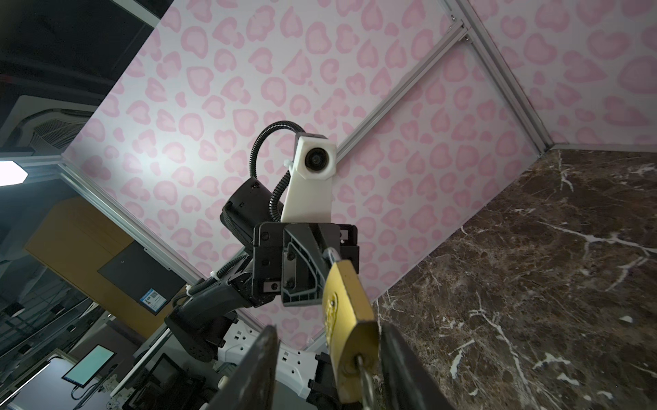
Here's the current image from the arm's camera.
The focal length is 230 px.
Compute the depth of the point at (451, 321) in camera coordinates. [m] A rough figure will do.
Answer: It's roughly 0.49 metres from the lens.
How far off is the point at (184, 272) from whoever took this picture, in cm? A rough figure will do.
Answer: About 72 centimetres.
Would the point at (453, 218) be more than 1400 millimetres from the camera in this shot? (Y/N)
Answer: N
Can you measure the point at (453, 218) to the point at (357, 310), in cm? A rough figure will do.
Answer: 75 centimetres
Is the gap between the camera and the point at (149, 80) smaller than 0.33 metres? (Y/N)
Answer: N
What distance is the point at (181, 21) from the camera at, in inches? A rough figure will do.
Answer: 23 inches, roughly.
